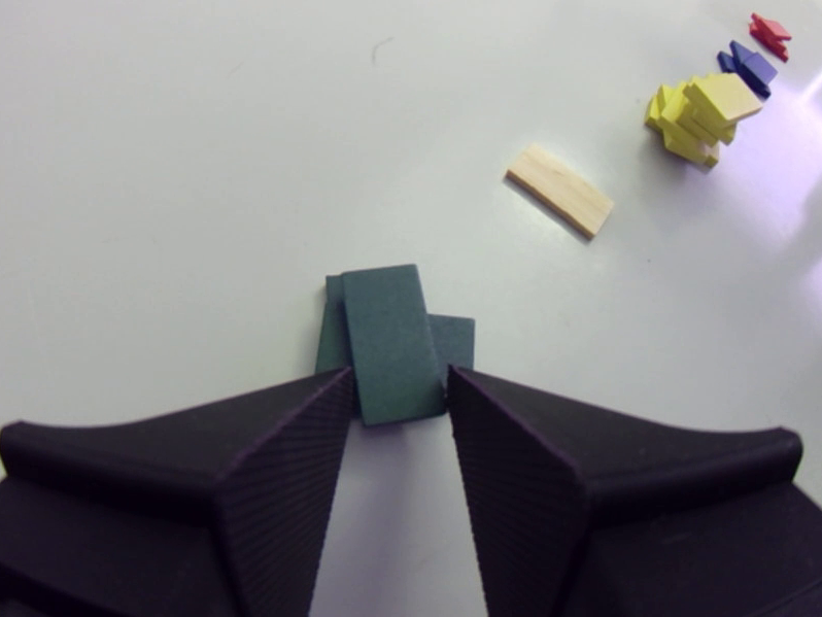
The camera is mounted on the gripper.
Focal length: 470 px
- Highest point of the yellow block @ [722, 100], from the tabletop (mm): 41
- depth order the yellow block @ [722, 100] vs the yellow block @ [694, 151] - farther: yellow block @ [694, 151]
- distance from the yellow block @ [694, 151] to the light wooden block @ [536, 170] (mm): 84
